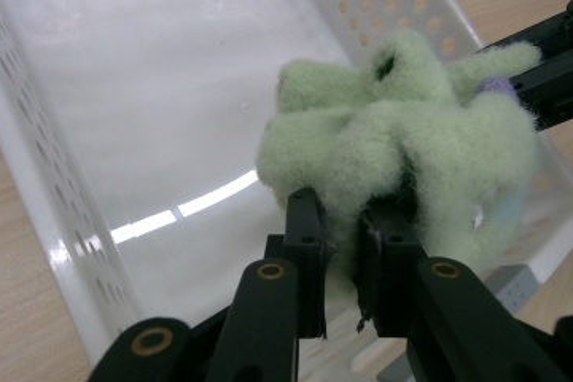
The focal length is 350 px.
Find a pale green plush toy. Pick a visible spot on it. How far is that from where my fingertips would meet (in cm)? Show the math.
Where the fingertips would meet: pixel (340, 210), depth ~ 11.2 cm
Pale green plush toy: pixel (411, 115), depth ~ 8.1 cm
Ahead = object depth - fingertip depth = 8.1 - 11.2 = -3.1 cm
Right of the fingertips ~ 1.4 cm
Down from the fingertips ~ -2.4 cm
Total distance = sqrt(ahead**2 + right**2 + down**2) = sqrt((-3.1)**2 + 1.4**2 + (-2.4)**2) = 4.2 cm
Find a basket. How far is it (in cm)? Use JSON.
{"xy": [124, 85], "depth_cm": 19.1}
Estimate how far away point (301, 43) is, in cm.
25.2
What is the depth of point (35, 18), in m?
0.18
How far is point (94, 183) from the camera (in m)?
0.17
